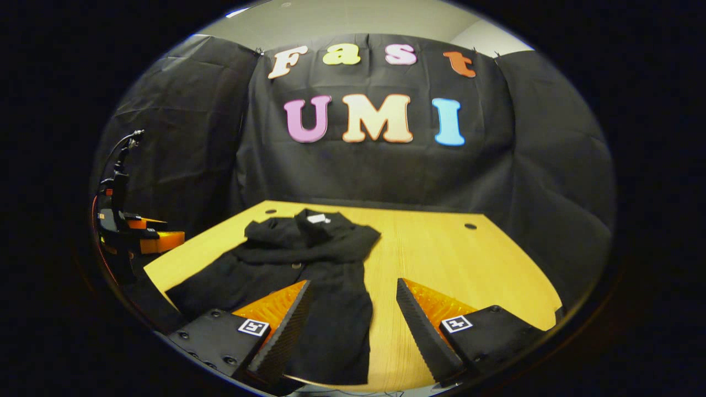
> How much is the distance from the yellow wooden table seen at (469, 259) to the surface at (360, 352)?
0.357 meters
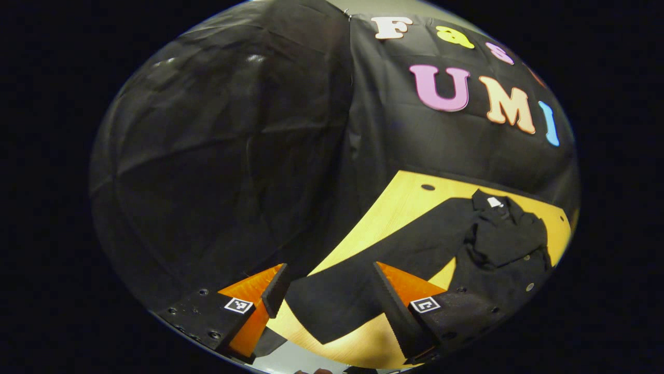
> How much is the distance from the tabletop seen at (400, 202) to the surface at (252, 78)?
0.504 meters
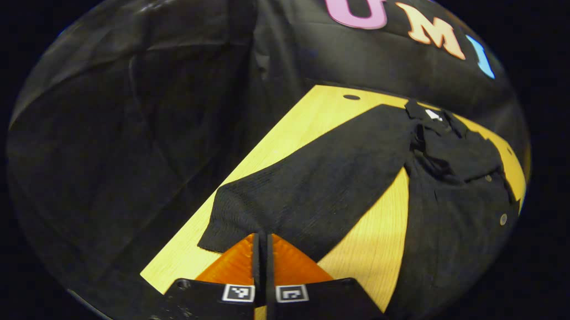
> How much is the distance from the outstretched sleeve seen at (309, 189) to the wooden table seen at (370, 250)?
0.094 meters
